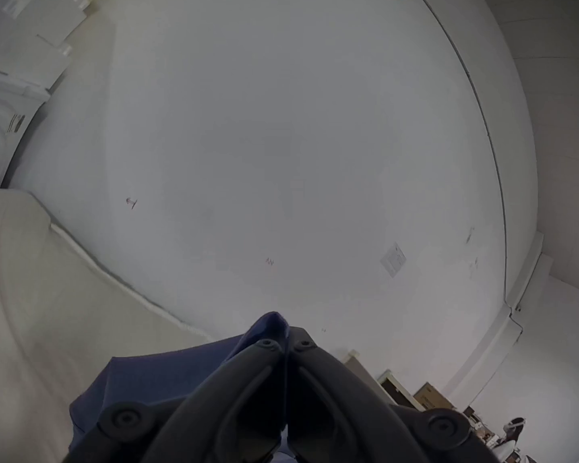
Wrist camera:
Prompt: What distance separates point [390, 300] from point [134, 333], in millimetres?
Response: around 1526 mm

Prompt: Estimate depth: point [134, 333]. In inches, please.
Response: around 23 in

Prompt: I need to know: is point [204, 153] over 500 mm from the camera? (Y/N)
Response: Y

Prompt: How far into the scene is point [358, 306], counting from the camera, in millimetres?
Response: around 1370 mm

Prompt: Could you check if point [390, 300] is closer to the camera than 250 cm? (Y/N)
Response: Y

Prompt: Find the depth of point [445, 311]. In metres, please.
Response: around 1.95 m

